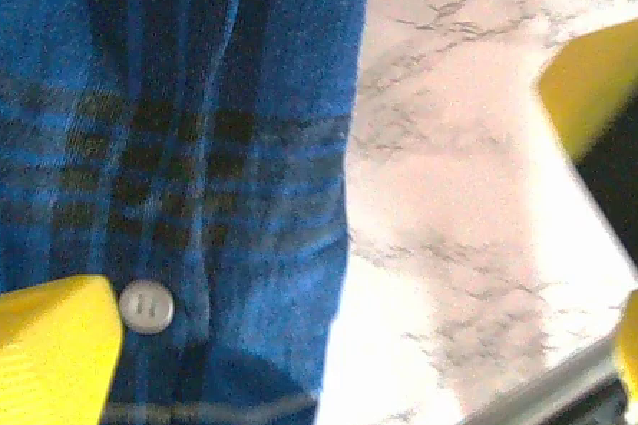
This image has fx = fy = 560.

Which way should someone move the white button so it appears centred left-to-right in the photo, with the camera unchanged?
right
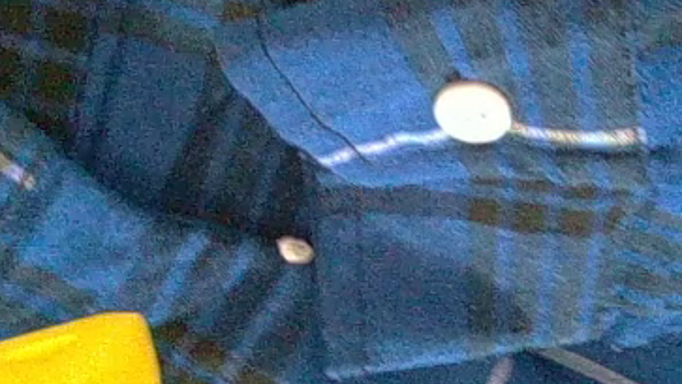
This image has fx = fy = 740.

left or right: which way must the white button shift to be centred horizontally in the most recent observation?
left
